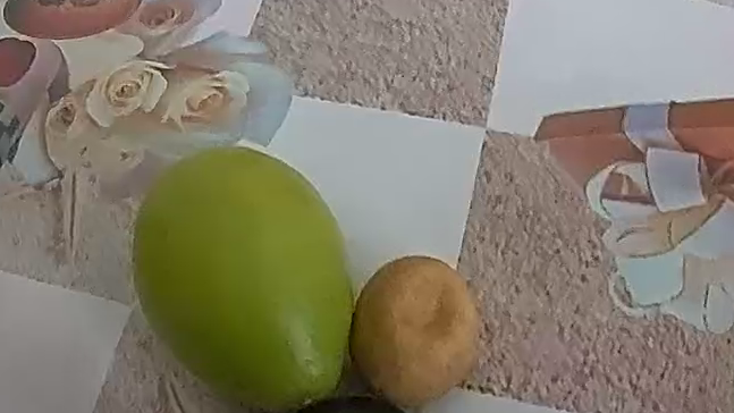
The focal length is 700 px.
Horizontal direction for moving the small brown fruit seen at (415, 328) to the green mango seen at (242, 274)? (left/right)
Return JSON.
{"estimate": "left"}
Is the small brown fruit seen at (415, 328) too wide to go between the gripper's fingers at their full opening of 0.4 in? Return JSON.
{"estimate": true}
